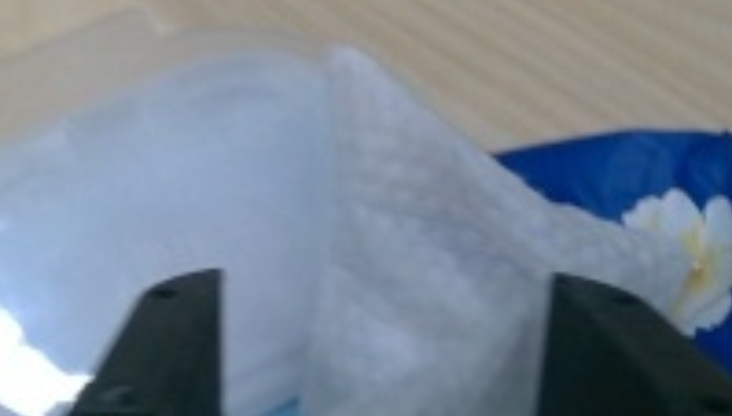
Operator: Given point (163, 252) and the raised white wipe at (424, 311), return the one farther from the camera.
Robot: Point (163, 252)
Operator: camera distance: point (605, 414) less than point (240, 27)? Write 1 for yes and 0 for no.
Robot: 1
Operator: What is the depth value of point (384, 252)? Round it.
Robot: 0.10 m
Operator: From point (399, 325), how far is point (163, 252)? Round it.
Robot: 0.05 m
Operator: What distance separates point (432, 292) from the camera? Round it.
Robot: 0.10 m
